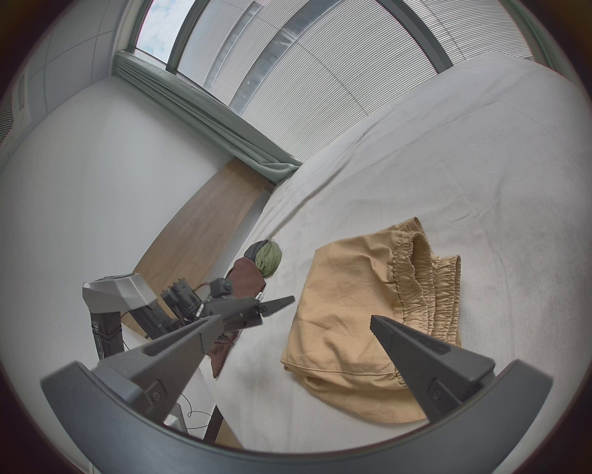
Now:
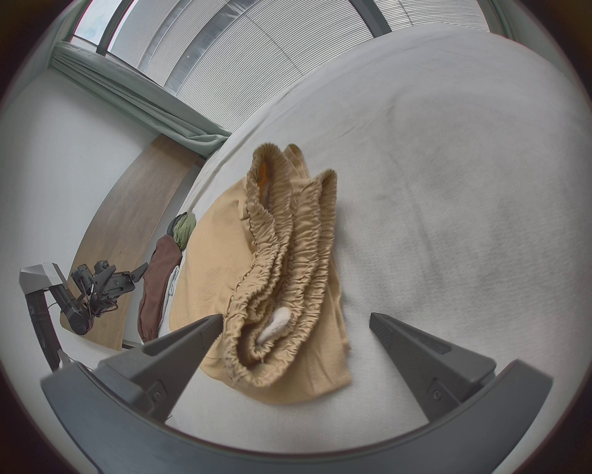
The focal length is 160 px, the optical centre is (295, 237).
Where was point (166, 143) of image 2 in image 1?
[238, 166]
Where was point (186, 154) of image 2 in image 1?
[258, 179]
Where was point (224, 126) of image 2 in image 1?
[294, 155]
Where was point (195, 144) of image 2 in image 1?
[268, 171]
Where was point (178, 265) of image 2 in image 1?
[263, 292]
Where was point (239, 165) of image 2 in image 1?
[334, 209]
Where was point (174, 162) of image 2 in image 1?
[246, 185]
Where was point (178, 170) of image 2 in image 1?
[250, 192]
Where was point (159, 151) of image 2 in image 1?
[233, 173]
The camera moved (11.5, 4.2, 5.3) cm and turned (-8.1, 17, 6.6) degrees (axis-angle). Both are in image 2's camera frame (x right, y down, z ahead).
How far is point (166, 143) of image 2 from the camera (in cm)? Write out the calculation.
Same point in image 1: (238, 166)
Lens distortion: too large to triangulate
Depth ≈ 92.6 cm
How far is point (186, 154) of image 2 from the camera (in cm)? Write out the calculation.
Same point in image 1: (258, 179)
Lens distortion: too large to triangulate
Depth ≈ 106.8 cm
